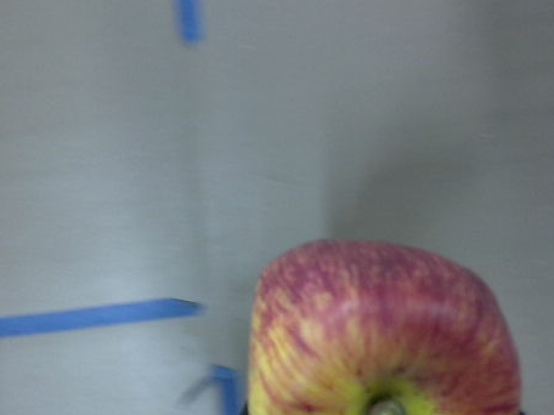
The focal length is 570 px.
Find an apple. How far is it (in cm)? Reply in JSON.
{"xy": [384, 376], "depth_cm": 11.2}
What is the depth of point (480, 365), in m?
0.114
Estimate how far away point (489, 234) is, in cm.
27.3
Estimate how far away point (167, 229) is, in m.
0.274
